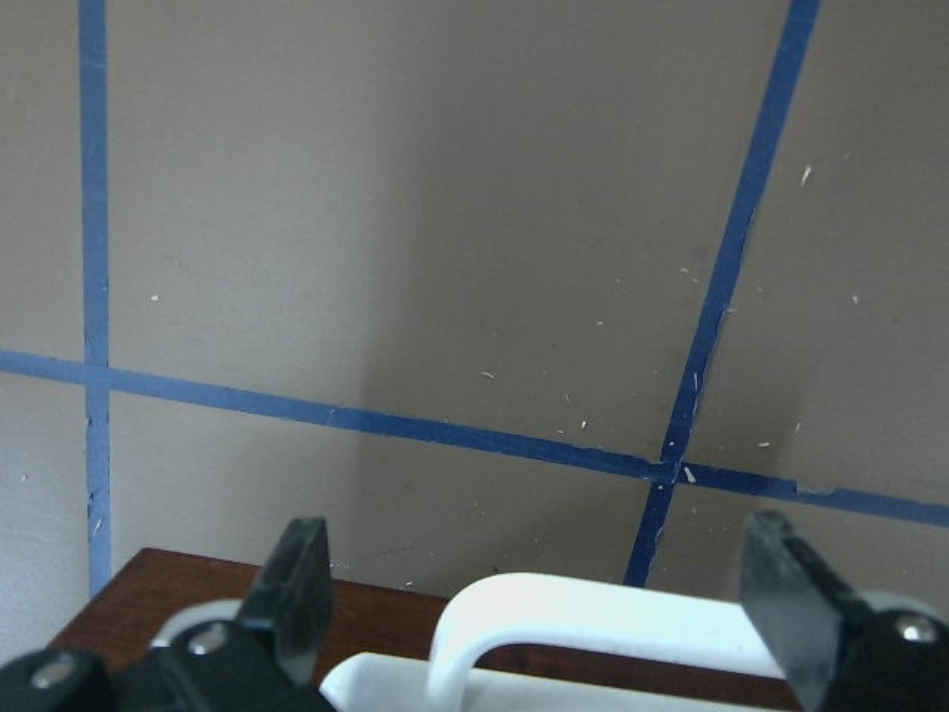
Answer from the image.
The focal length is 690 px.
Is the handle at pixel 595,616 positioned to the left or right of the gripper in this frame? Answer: To grasp the handle at pixel 595,616, the jaws have to slide right.
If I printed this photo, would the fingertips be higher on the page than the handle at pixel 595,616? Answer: Yes.
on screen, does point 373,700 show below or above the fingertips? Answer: Point 373,700 appears below the fingertips in the camera image.
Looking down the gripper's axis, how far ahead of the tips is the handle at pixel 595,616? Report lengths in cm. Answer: In the gripper's forward direction, the gap from the tips to the handle at pixel 595,616 measures 3.1 cm.
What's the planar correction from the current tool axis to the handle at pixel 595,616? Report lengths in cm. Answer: In the gripper frame, pointing the fingers straight at the handle at pixel 595,616 calls for a shift of 1.9 cm to the right and 4.3 cm down.
